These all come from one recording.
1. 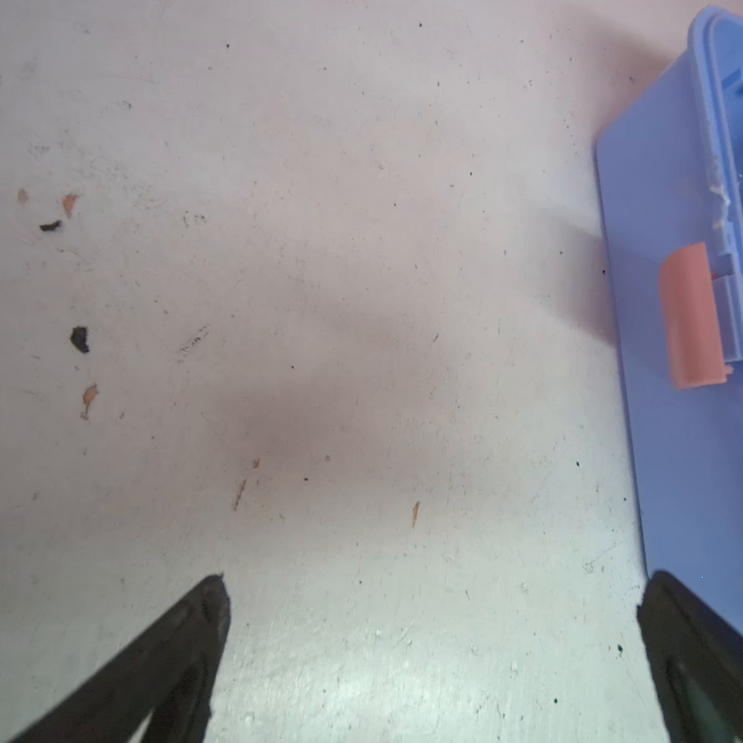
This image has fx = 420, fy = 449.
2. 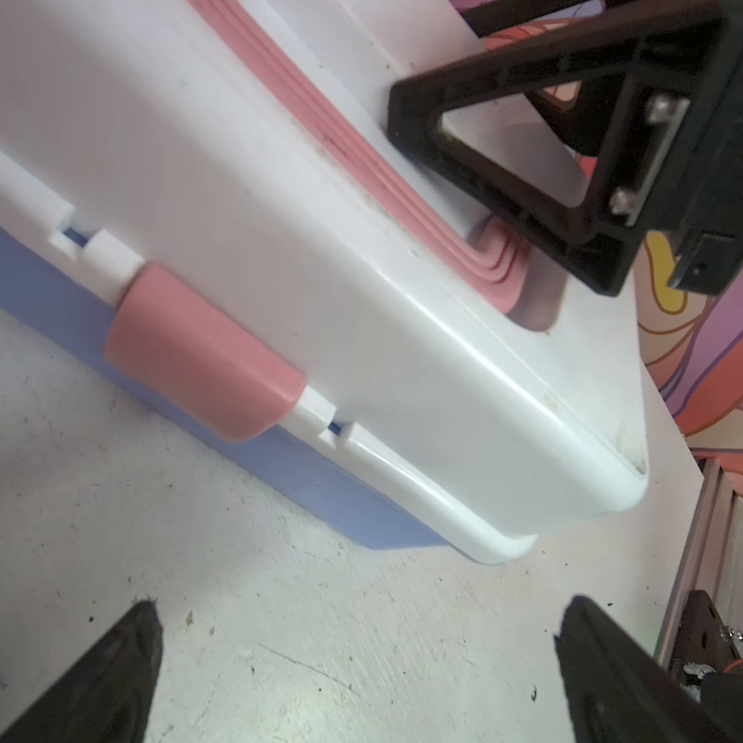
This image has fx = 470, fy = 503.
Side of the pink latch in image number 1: right.
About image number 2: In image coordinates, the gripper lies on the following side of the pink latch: right.
